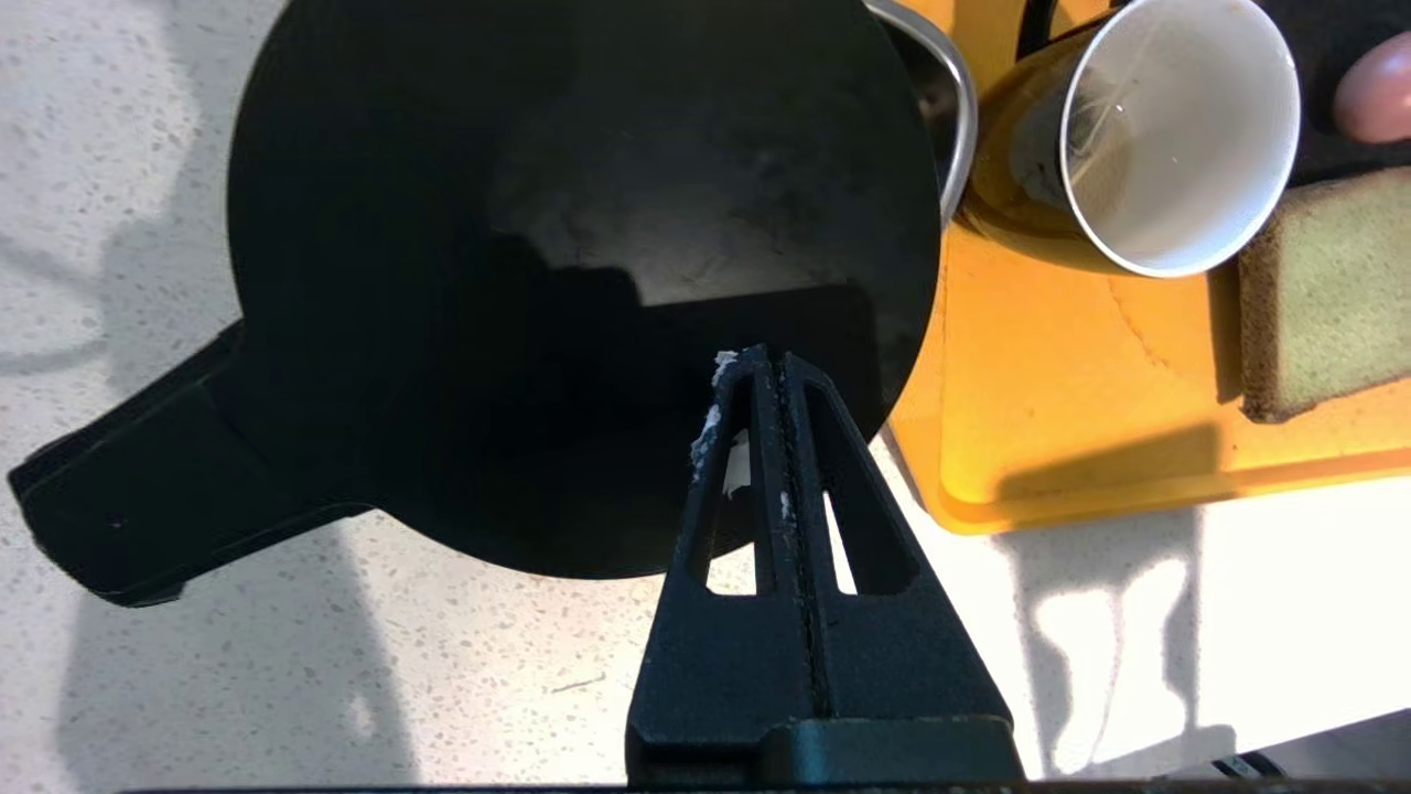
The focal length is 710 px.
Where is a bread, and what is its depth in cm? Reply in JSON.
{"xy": [1322, 286], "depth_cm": 32.4}
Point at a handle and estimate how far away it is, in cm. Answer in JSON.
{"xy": [131, 507], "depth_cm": 11.9}
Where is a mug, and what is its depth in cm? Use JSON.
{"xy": [1169, 142], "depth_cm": 26.4}
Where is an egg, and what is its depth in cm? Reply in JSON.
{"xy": [1379, 88], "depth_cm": 30.1}
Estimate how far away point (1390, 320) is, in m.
0.338
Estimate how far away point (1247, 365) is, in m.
0.347
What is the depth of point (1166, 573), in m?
0.393
